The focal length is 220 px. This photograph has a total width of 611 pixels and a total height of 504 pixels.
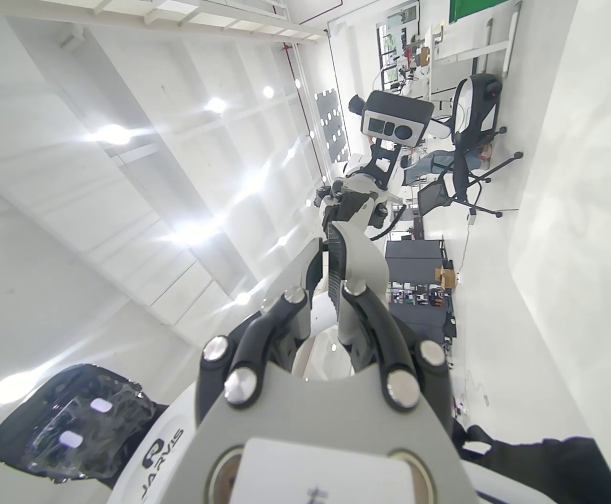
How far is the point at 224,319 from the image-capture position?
3.71 meters

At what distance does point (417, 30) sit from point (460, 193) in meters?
4.63

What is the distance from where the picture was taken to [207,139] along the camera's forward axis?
3466mm

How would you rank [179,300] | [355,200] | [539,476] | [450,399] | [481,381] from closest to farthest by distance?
[450,399]
[355,200]
[539,476]
[481,381]
[179,300]

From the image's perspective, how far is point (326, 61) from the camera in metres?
5.34

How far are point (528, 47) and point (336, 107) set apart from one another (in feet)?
15.73

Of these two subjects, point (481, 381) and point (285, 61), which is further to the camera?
point (285, 61)

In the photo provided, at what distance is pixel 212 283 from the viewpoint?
3.53 meters

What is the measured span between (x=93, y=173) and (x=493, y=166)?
451.7cm

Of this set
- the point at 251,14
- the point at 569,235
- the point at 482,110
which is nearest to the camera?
the point at 569,235

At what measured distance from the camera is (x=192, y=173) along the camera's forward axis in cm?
327.6

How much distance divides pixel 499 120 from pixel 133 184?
4.29 meters

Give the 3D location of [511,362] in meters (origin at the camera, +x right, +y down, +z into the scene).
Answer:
(1.693, 1.137, 1.919)

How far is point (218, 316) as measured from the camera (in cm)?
362.6

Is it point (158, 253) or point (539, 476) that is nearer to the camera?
point (539, 476)

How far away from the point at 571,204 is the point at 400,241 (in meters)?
4.70

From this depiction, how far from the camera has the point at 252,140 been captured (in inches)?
163.17

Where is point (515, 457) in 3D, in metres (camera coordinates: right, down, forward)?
(0.544, 0.628, 0.598)

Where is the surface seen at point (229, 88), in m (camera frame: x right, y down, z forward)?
(-1.681, -2.632, 3.799)

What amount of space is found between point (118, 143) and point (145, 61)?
120.0 cm

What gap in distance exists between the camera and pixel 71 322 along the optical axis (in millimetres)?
2370

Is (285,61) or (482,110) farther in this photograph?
(285,61)

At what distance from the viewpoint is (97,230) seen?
8.193 ft
